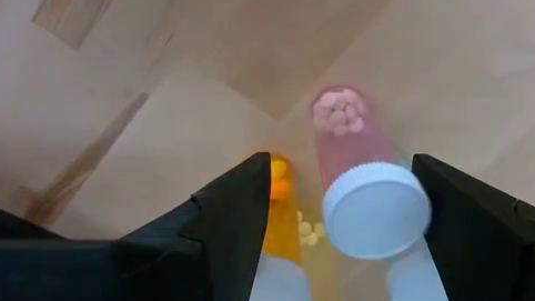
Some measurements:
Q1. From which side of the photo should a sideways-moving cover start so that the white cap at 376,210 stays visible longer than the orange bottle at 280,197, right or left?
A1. left

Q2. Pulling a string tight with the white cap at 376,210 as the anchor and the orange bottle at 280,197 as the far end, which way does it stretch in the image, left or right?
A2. left

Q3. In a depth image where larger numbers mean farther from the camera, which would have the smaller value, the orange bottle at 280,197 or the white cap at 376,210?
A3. the white cap

